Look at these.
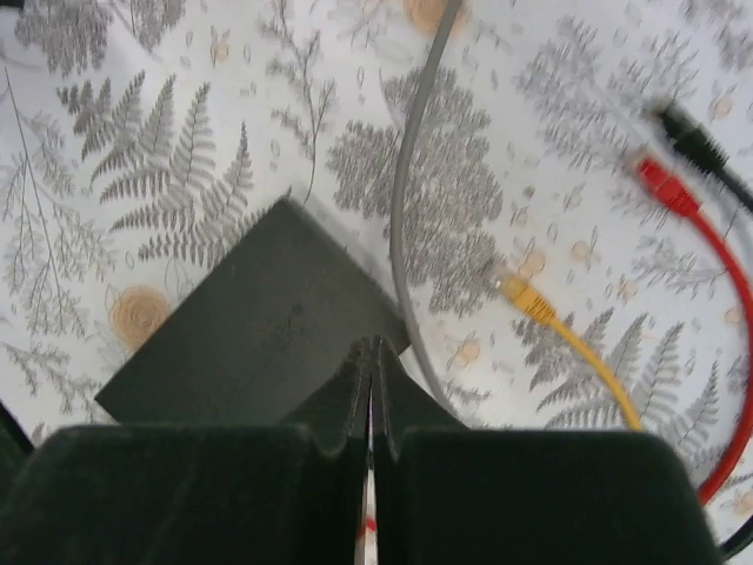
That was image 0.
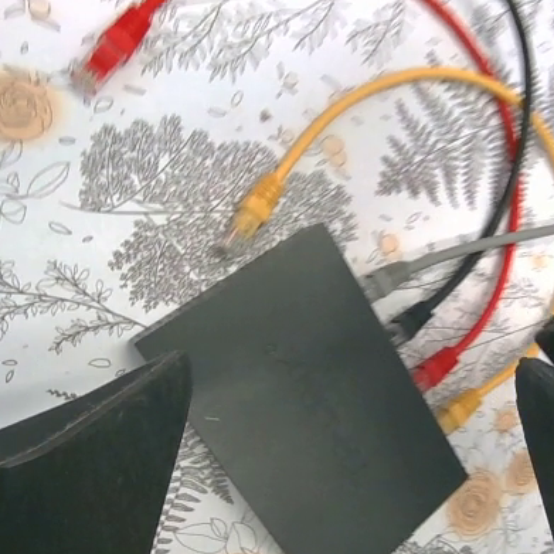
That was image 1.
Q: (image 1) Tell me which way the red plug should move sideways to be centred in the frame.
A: right
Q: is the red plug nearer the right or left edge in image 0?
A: right
